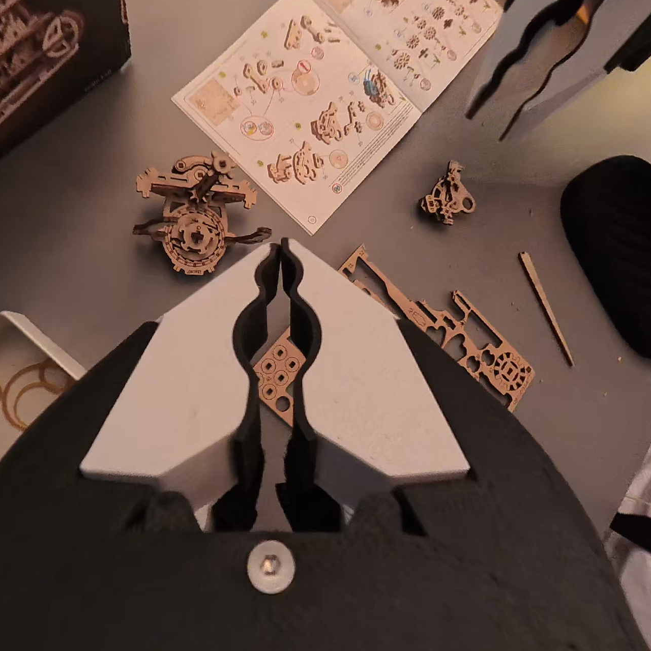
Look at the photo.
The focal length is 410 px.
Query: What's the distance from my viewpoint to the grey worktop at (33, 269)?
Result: The depth is 9.1in.
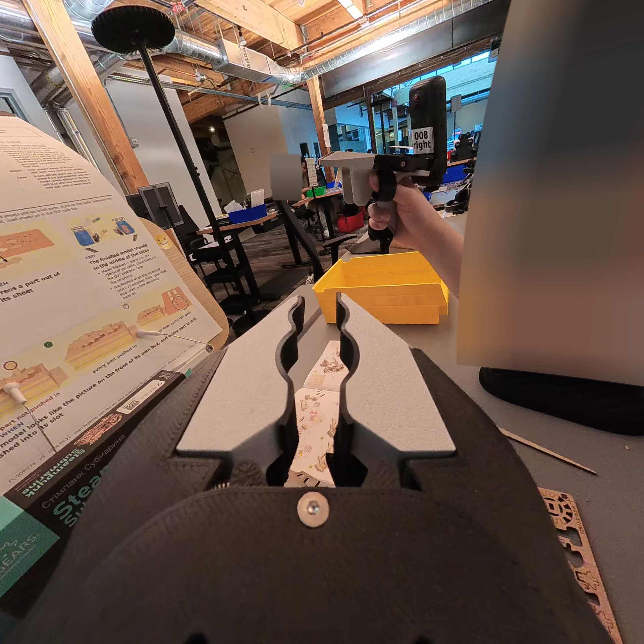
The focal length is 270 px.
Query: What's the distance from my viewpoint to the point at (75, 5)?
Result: The depth is 87.6in.
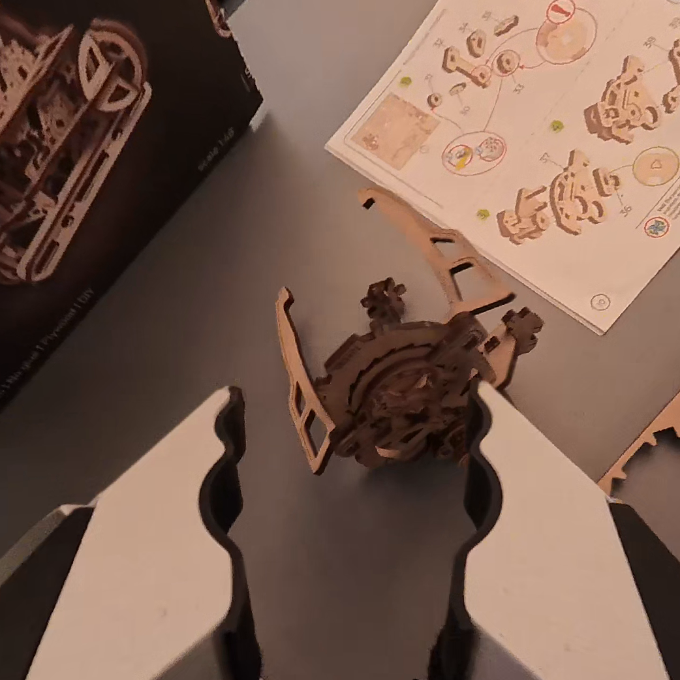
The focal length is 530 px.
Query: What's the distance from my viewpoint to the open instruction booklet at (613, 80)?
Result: The depth is 8.6in.
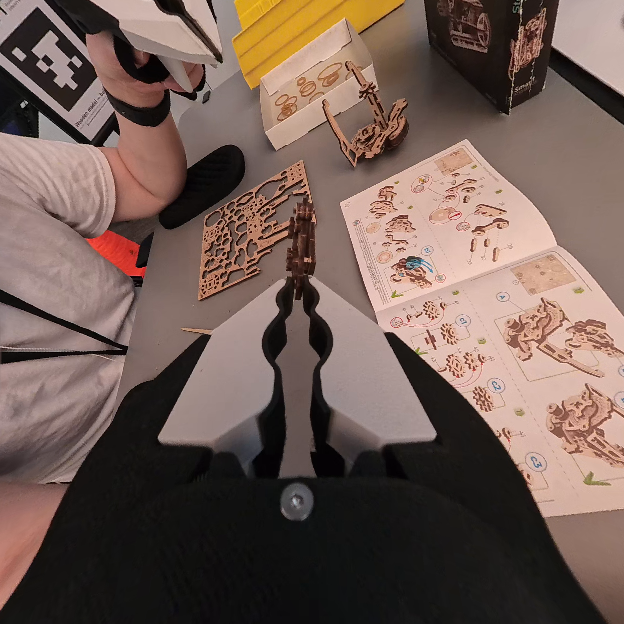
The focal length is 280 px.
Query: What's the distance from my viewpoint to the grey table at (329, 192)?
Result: The depth is 13.7in.
